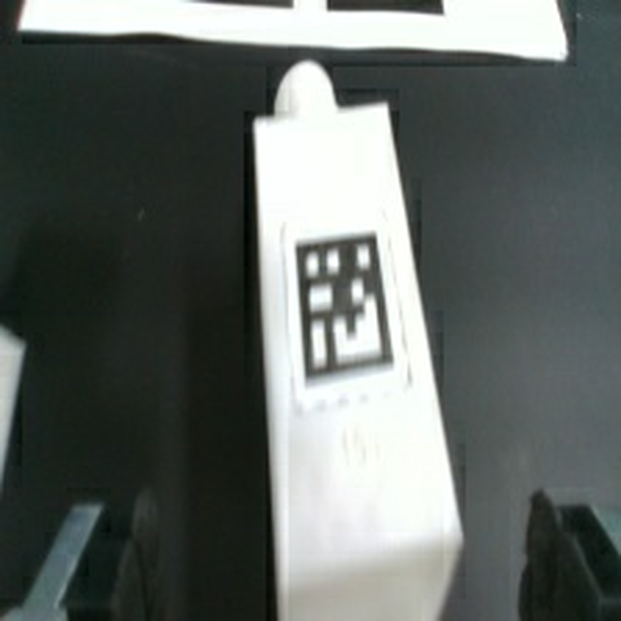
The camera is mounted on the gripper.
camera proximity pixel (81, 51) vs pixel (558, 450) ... pixel (558, 450)
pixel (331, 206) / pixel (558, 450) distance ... 0.08 meters
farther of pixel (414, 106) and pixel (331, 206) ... pixel (414, 106)
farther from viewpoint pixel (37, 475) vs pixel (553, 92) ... pixel (553, 92)
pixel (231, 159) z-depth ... 0.15 meters
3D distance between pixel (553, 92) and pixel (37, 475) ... 0.19 meters
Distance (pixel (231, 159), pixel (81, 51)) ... 0.06 meters
